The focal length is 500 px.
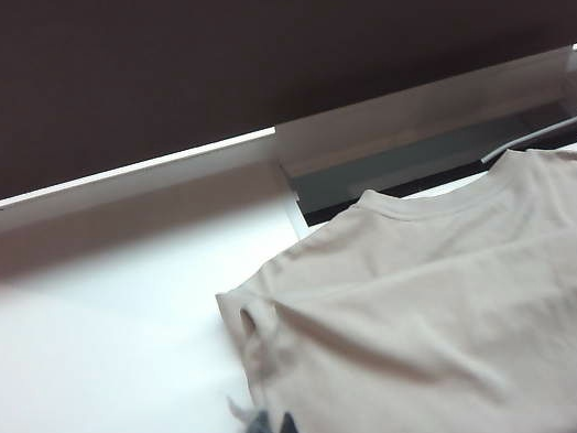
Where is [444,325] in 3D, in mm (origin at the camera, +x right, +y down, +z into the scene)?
(128, 90, 403)

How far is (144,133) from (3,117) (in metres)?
0.12

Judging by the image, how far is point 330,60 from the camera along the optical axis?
500 millimetres

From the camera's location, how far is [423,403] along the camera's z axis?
365 millimetres

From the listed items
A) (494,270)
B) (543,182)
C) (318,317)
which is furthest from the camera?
(543,182)

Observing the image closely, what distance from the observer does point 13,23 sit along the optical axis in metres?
0.38

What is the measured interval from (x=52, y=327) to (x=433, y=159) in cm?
41.4

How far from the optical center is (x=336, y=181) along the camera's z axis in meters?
0.54

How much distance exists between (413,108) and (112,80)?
31.1cm

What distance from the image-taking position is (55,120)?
464mm

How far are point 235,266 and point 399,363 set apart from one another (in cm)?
18.5

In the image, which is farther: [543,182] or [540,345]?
[543,182]

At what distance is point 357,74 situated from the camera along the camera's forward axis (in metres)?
0.53

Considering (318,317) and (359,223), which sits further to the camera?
(359,223)

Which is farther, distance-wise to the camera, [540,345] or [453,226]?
[453,226]

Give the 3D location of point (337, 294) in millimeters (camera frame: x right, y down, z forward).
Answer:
(38, 61, 389)

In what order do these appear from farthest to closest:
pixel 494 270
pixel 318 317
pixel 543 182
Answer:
pixel 543 182 → pixel 494 270 → pixel 318 317

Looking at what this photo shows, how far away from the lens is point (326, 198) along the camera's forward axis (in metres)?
0.53

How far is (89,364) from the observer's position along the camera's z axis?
0.43m

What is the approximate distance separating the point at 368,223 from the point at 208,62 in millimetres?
211

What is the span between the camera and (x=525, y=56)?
57.2 cm

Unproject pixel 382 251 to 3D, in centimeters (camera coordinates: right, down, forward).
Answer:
(9.1, 3.4, 47.6)
